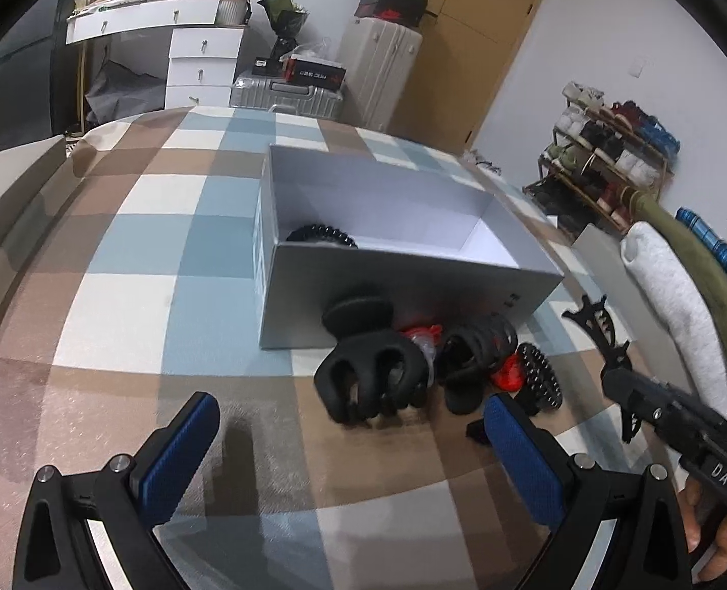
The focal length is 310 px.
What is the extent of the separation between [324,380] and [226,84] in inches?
62.09

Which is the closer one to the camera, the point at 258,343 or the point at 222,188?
the point at 258,343

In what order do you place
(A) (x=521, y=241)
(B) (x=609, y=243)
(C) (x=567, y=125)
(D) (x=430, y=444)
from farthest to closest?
(C) (x=567, y=125), (B) (x=609, y=243), (A) (x=521, y=241), (D) (x=430, y=444)

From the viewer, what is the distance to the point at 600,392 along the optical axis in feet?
0.708

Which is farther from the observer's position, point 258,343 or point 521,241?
point 521,241

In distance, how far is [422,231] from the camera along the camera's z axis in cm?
24.5

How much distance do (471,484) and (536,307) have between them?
0.128 m

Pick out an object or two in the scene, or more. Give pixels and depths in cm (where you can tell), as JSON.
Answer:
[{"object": "studded black bracelet", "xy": [538, 377]}, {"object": "flat black hair clip", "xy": [595, 321], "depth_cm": 13.7}, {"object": "checked bed cover", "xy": [122, 275], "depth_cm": 14.2}, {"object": "grey open box", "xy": [402, 285], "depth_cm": 13.7}, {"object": "black bead bracelet", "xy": [319, 237]}, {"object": "shoe rack", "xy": [606, 153]}]

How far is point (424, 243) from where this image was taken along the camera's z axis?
0.840 ft

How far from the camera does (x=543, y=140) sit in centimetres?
157.8

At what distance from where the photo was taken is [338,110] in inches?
46.79

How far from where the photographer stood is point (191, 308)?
5.74 inches

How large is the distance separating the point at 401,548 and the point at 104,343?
0.167m

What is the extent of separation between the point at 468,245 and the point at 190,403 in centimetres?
24.5

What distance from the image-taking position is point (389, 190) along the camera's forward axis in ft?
0.688

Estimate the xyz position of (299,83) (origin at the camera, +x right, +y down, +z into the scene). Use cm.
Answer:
(-25.4, -87.9, 105.9)

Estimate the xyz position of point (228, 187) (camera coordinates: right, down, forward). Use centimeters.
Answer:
(-11.0, -9.0, 23.2)

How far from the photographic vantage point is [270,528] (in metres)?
0.091
